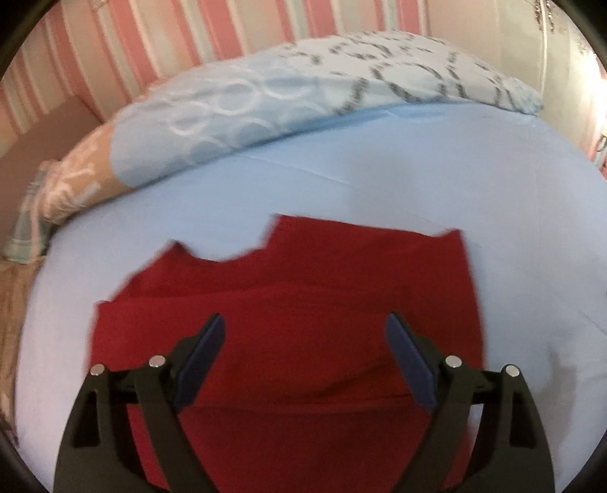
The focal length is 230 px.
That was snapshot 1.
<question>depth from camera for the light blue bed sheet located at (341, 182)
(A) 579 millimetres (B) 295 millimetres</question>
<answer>B</answer>
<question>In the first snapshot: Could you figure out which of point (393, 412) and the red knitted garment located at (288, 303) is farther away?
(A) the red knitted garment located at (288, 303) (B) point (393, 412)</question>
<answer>A</answer>
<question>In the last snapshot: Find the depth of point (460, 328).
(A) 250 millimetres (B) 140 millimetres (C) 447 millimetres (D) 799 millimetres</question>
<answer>B</answer>
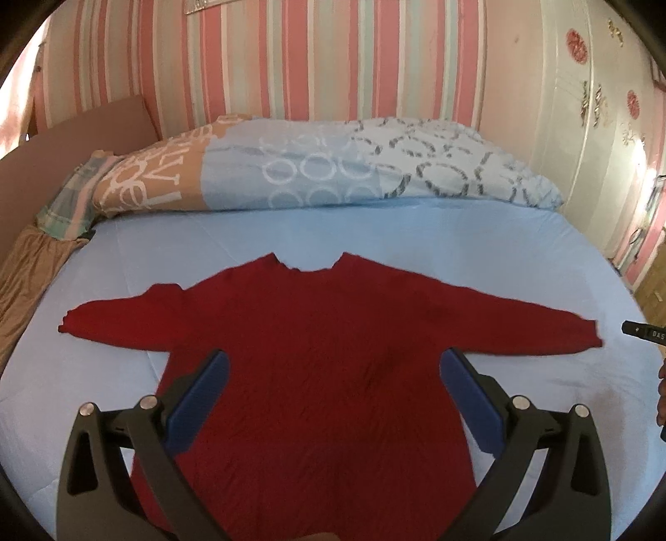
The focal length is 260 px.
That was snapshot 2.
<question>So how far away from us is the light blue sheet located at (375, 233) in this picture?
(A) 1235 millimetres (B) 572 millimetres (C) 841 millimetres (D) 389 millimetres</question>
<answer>B</answer>
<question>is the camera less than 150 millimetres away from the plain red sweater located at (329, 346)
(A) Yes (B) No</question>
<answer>B</answer>
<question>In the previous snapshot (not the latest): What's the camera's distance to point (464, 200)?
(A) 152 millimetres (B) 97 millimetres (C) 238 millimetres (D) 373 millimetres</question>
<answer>C</answer>
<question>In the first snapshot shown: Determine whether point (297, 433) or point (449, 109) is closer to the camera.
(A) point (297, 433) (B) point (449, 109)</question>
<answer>A</answer>
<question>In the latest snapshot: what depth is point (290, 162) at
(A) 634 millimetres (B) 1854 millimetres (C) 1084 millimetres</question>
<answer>A</answer>
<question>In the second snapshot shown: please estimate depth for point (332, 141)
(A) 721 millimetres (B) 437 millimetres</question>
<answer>A</answer>
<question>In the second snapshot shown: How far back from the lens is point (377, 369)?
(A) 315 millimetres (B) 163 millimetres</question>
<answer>A</answer>
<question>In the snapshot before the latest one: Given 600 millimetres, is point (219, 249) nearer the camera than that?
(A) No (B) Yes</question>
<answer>B</answer>
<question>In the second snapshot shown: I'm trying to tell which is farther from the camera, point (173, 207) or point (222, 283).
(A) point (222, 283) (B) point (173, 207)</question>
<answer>B</answer>
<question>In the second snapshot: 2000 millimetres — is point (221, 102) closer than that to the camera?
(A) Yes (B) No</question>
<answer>A</answer>
